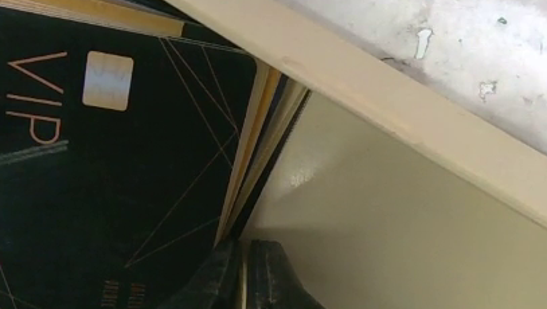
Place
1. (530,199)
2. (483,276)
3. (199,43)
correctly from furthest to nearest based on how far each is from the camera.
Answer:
(483,276) → (199,43) → (530,199)

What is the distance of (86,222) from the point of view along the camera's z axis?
12.2 centimetres

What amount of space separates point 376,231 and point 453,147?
51mm

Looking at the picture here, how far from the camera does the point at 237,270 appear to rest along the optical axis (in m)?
0.126

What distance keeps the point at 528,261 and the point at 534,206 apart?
4.8 cm

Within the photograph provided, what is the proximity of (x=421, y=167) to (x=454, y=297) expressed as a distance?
1.30 inches

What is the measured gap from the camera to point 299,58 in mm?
97

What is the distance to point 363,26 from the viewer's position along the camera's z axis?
133 mm

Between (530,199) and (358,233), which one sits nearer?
(530,199)

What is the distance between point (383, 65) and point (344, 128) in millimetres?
20

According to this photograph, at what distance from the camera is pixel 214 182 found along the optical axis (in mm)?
124

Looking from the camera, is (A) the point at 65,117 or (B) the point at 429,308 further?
(B) the point at 429,308

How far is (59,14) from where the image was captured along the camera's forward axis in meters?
0.108

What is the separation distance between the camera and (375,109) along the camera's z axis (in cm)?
9.2

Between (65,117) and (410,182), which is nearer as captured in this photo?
(65,117)

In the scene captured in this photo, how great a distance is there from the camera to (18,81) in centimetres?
11.0

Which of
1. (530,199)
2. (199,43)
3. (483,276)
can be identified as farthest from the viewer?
(483,276)

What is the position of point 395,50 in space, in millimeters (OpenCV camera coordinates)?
(27, -23, 131)

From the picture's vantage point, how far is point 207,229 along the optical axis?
12.9 cm

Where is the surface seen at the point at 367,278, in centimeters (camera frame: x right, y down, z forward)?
(2.3, 3.1, 14.4)

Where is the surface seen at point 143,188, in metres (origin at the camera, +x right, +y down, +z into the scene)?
(-0.027, 0.007, 0.121)

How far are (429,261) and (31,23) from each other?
9.9 cm

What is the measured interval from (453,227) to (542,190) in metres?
0.040
